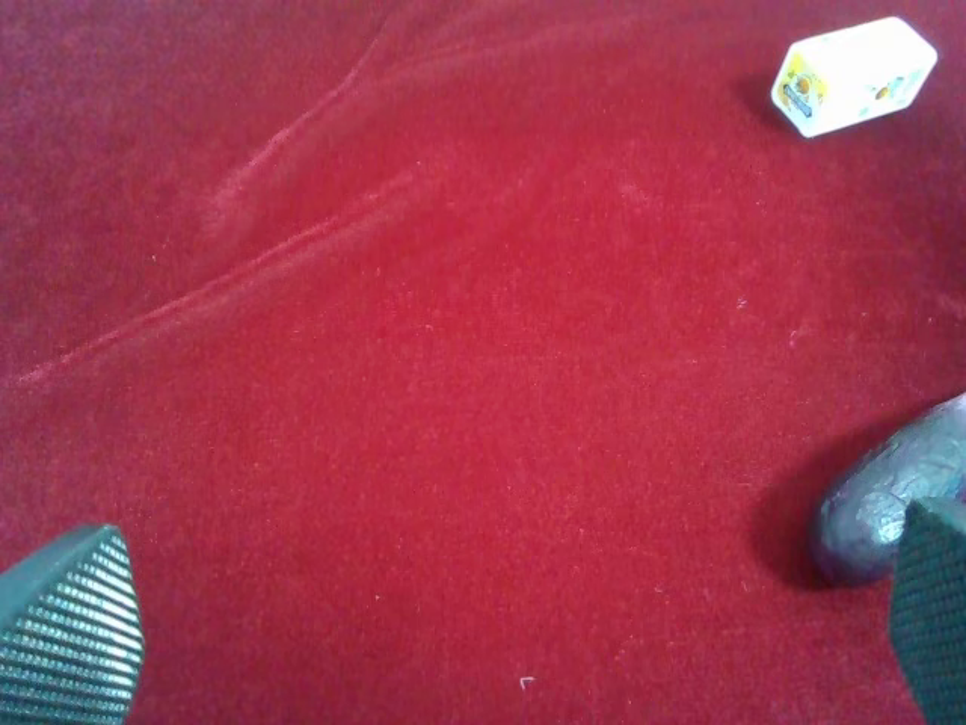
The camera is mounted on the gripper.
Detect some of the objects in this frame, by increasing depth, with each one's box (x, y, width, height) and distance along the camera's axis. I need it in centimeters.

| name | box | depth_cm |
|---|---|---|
| purple eggplant | [811, 394, 155, 191] | 36.9 |
| white small box | [771, 17, 166, 120] | 51.6 |

